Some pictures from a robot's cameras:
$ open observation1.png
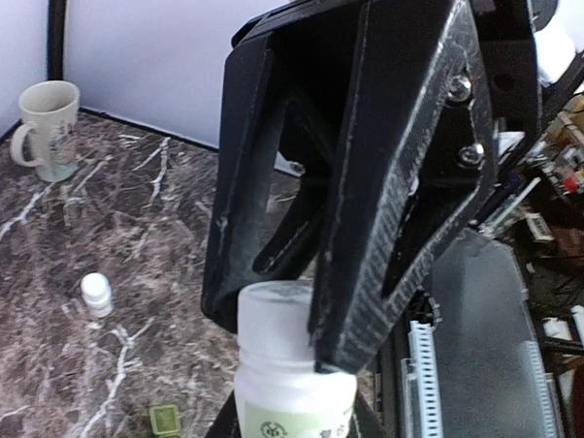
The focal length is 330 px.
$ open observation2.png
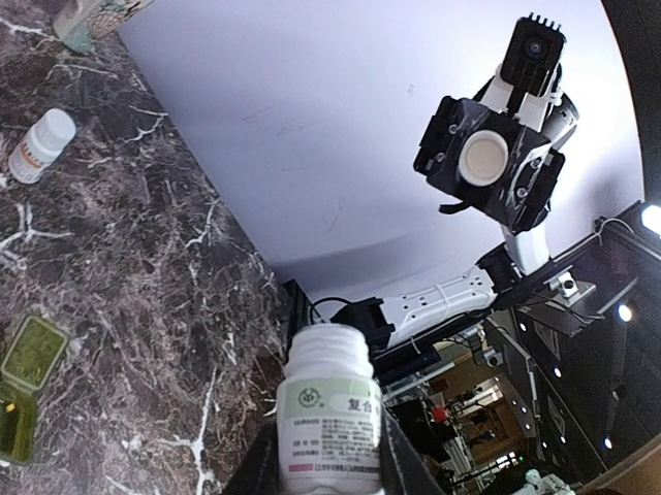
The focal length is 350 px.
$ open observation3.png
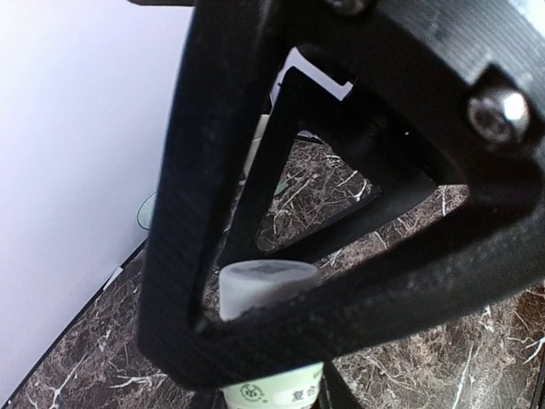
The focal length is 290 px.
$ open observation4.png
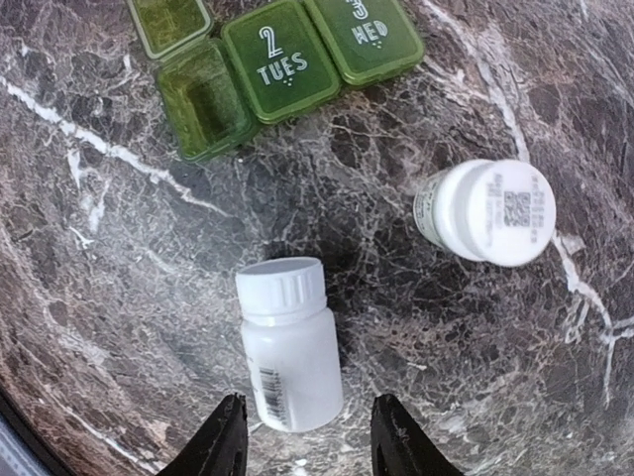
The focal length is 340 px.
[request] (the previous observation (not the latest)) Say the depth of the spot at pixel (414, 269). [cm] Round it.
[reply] 3 cm
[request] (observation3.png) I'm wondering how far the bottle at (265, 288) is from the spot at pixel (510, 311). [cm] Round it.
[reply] 44 cm
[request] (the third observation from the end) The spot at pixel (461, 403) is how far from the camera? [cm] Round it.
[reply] 374 cm
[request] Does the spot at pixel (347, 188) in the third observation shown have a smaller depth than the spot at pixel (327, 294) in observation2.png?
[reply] yes
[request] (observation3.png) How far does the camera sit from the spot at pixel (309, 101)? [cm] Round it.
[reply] 9 cm
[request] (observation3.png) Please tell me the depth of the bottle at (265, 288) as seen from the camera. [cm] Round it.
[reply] 6 cm
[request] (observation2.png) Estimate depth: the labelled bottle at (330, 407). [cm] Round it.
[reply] 8 cm
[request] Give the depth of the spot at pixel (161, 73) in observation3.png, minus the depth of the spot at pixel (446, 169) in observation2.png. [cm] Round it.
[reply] 29 cm
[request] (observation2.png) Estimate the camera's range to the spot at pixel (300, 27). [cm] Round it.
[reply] 55 cm
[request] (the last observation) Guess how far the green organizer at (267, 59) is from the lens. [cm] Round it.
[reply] 10 cm
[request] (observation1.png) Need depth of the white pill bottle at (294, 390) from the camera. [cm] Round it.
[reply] 6 cm
